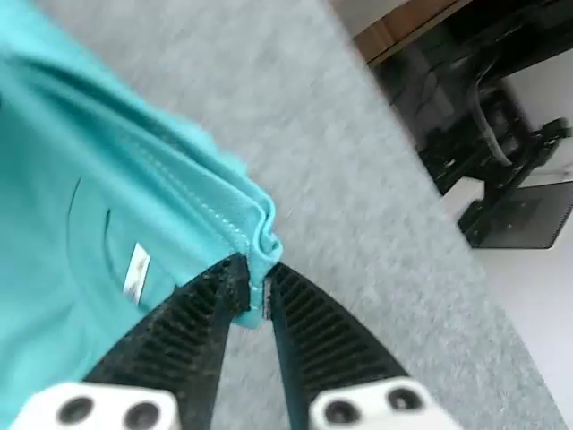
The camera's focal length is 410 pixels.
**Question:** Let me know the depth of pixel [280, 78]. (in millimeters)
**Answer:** around 297 millimeters

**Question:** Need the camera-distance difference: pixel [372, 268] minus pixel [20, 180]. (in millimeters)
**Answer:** around 110 millimeters

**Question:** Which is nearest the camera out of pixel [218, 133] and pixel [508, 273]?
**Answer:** pixel [218, 133]

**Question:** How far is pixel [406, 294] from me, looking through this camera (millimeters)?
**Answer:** around 324 millimeters

